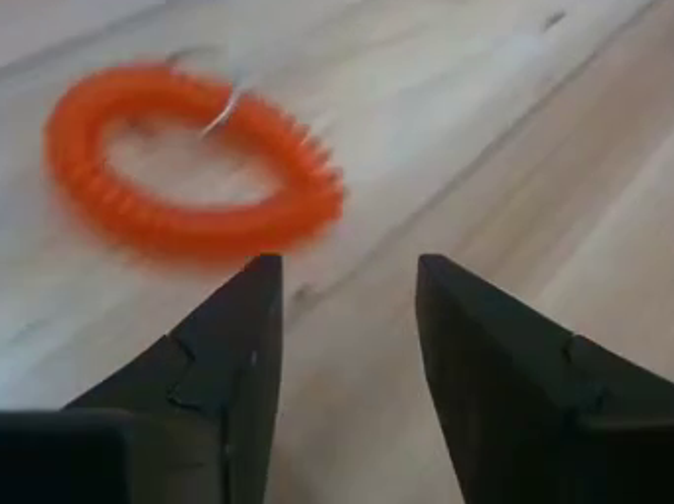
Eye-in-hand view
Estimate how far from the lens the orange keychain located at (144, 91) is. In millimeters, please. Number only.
134
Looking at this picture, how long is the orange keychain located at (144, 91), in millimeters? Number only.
62
